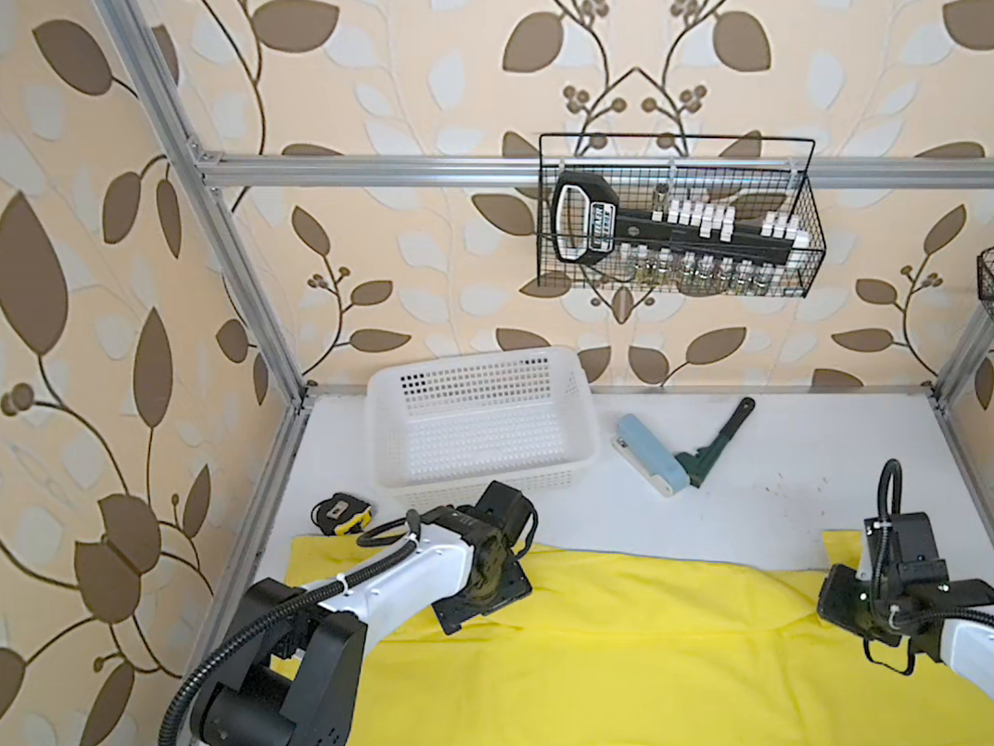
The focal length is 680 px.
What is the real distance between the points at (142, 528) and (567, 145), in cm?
74.6
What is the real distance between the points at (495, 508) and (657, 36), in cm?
59.7
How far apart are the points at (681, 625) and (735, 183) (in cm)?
60.8
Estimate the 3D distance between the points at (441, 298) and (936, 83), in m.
0.749
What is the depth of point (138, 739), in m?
0.854
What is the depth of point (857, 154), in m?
0.925
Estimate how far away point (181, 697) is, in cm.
41.8
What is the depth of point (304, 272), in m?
1.086
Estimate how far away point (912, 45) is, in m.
0.829
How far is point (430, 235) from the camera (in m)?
1.025
